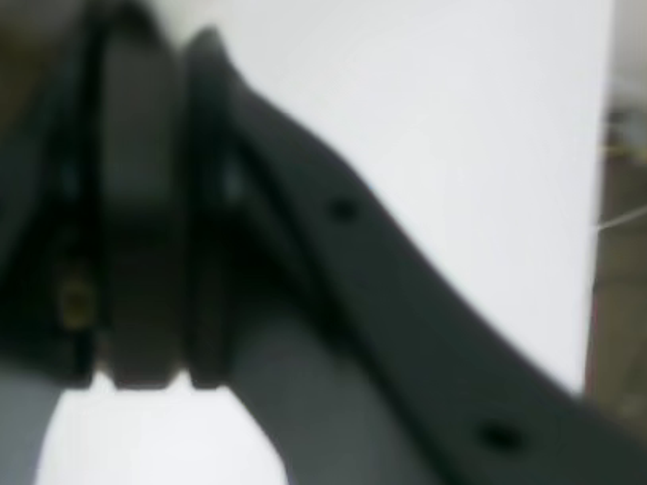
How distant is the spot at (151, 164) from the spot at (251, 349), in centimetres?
2.3 centimetres
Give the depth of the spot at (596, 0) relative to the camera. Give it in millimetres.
513 millimetres
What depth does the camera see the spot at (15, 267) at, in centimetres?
7.8 centimetres
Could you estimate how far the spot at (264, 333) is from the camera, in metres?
0.092 metres
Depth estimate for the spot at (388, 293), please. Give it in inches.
3.0 inches
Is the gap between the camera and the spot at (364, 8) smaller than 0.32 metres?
Nope
